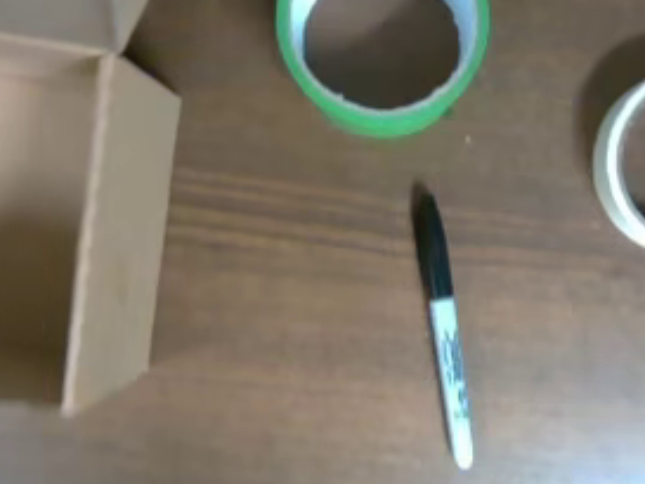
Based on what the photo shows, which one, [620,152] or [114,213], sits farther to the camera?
[620,152]

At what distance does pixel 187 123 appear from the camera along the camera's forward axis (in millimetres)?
385

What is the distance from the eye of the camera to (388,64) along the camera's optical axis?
378 mm

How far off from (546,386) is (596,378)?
0.085 feet

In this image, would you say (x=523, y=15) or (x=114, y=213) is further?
(x=523, y=15)

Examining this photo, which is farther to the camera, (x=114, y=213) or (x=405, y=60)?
(x=405, y=60)

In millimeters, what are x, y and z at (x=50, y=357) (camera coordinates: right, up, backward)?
(-131, -57, -388)

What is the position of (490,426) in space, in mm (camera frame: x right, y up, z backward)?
(86, -94, -381)

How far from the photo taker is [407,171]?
379 mm

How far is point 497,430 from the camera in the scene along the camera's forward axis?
38.0cm

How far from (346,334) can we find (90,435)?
138 mm

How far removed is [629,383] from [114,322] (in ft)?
0.820

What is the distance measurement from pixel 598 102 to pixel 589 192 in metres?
0.044

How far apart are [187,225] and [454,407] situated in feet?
0.520

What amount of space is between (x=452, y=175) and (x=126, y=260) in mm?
158

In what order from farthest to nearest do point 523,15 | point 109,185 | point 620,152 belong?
point 523,15
point 620,152
point 109,185

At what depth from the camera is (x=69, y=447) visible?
395 mm

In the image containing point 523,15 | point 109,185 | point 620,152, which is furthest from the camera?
point 523,15

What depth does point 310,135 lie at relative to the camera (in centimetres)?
38.2

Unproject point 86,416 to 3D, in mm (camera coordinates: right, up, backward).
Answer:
(-117, -88, -394)

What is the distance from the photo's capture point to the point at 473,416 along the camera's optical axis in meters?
0.381

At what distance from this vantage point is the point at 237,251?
15.18 inches

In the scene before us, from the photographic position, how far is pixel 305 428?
387 millimetres
